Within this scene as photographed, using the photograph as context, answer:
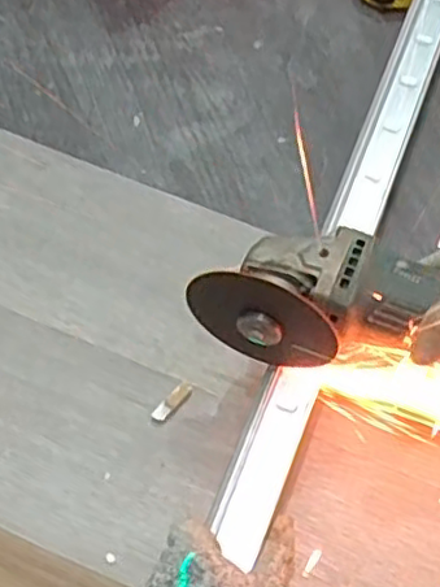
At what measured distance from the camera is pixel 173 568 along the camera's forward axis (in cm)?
43.6

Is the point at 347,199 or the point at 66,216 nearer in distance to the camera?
the point at 347,199

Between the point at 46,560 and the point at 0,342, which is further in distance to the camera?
the point at 0,342

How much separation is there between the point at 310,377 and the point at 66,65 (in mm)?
413

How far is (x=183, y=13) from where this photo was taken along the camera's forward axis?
0.782 m

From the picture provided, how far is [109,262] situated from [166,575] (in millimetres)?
292

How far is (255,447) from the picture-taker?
50.5 centimetres

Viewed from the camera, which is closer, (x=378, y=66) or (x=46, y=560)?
(x=46, y=560)

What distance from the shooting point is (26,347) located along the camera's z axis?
24.15 inches

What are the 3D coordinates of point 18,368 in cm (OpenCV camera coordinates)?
(-15.5, 5.8, 60.6)

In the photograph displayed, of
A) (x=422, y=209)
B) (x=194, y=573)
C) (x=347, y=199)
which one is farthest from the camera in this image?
(x=422, y=209)

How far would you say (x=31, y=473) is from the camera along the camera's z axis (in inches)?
22.19

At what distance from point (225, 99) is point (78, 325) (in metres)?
0.258

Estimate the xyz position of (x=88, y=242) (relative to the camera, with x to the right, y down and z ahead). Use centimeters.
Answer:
(-10.9, -4.2, 66.2)

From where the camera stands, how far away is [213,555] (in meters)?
0.442

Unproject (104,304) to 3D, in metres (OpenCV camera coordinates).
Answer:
(-0.092, 0.010, 0.631)

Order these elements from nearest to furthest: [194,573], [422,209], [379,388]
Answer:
[194,573]
[379,388]
[422,209]

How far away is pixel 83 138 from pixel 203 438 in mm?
301

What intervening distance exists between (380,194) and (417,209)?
0.274 ft

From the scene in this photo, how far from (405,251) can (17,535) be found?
1.245ft

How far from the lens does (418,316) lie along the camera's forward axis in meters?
0.462

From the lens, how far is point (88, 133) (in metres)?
0.712

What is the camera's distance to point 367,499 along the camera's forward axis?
54.4 cm
